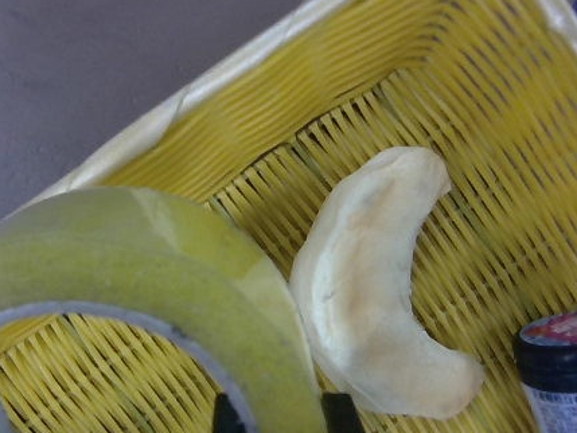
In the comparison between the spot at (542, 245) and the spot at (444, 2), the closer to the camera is the spot at (444, 2).
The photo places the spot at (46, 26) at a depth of 27 centimetres.
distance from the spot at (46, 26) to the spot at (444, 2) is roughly 17 centimetres
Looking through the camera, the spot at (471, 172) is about 28 centimetres away.
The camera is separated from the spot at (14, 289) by 11 centimetres.
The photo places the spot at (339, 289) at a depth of 24 centimetres.
